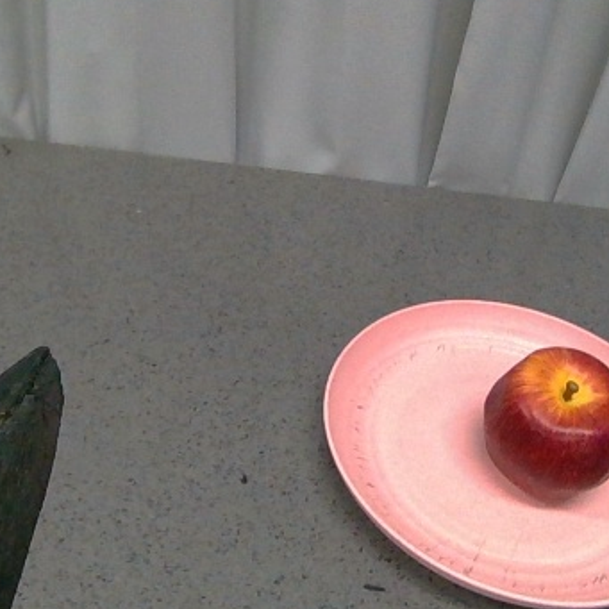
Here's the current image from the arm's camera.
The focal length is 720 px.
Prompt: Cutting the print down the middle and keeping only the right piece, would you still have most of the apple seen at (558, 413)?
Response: yes

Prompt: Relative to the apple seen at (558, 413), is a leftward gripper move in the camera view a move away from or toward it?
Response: away from

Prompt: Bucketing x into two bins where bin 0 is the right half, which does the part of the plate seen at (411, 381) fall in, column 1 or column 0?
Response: column 0

